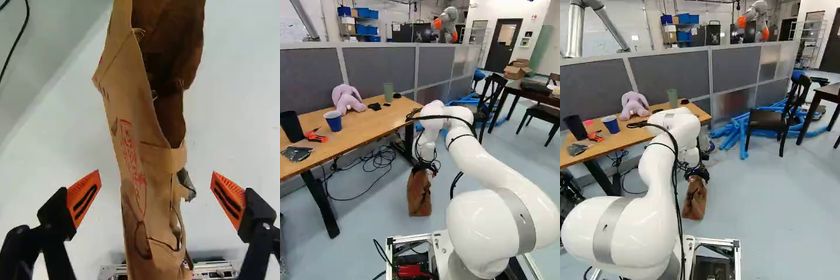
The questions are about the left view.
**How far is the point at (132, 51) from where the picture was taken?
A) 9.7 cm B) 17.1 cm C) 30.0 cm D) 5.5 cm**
A)

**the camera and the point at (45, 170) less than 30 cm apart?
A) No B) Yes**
A)

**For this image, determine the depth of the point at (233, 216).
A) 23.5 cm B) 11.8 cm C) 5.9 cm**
B)

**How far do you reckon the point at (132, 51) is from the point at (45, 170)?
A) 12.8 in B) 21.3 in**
B)

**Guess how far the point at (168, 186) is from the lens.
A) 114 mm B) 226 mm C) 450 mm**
A)

